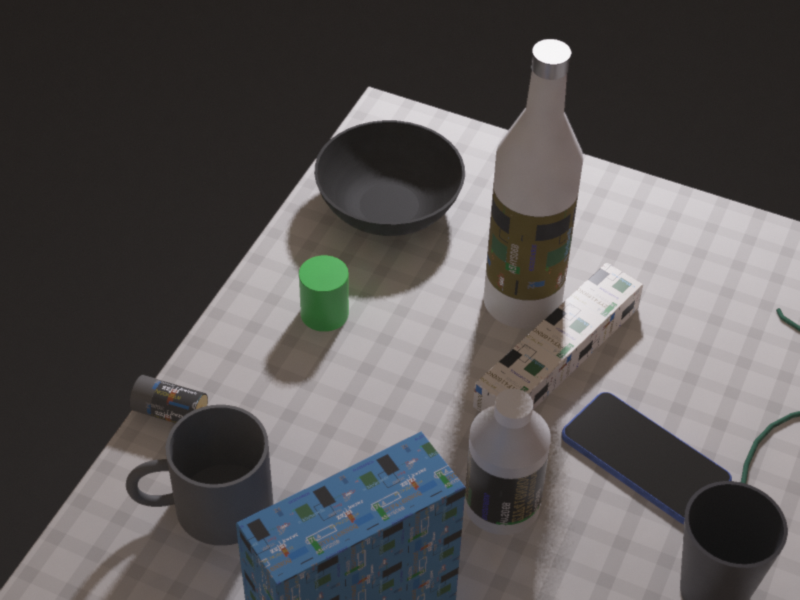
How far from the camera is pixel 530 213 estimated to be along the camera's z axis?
129.2 centimetres

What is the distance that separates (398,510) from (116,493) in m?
0.35

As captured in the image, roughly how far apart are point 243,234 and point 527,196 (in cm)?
155.6

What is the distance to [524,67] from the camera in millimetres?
3118

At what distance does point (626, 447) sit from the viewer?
130.6 centimetres

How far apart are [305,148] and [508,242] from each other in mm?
1655

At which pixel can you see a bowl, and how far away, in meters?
[389,176], 1.533 meters

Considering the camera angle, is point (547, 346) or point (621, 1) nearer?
point (547, 346)

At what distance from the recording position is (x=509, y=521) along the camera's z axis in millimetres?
1238

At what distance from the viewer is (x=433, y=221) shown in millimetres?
1448

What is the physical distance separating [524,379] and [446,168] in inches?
11.19

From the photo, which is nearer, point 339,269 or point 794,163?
point 339,269

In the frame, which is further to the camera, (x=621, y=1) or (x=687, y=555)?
(x=621, y=1)

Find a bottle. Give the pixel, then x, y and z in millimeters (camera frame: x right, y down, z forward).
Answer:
[534, 200], at (116, -86, 1280)

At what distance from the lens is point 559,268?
53.49 inches

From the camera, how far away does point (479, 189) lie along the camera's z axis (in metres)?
1.53

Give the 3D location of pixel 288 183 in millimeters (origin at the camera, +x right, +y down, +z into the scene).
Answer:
(-215, -225, 2874)

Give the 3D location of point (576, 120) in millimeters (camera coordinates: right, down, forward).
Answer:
(357, -363, 3009)

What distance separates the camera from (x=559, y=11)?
127.80 inches
